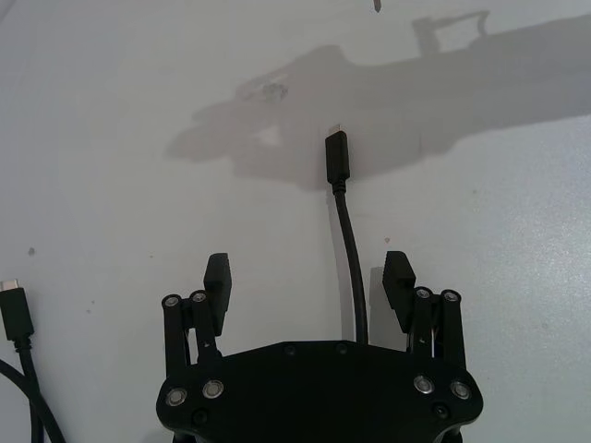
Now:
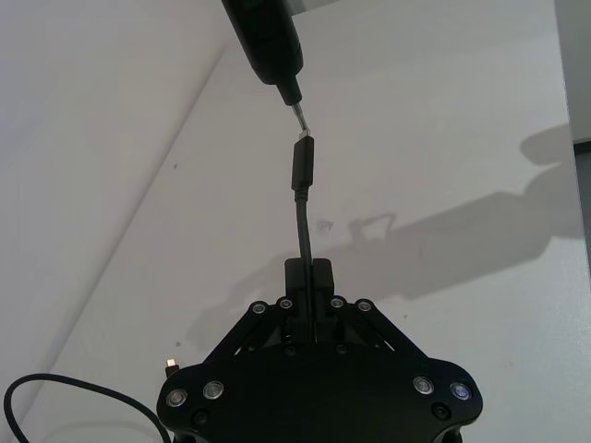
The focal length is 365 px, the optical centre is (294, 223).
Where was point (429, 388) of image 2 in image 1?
on the gripper
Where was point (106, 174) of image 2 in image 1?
out of view
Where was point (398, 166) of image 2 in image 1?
[396, 19]
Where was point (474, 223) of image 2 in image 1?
[498, 111]
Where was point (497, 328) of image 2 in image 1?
[521, 261]
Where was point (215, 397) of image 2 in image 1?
on the gripper
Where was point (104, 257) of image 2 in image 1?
out of view
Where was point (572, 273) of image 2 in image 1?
out of view
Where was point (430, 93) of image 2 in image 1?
out of view
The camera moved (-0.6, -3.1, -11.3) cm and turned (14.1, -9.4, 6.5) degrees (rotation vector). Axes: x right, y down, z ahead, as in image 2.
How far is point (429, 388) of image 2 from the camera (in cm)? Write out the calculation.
In image 1: it moves with the camera, so can't triangulate
Estimated depth ≈ 9.9 cm
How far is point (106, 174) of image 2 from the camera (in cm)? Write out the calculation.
In image 1: out of view, so can't triangulate
Estimated depth ≈ 48.8 cm
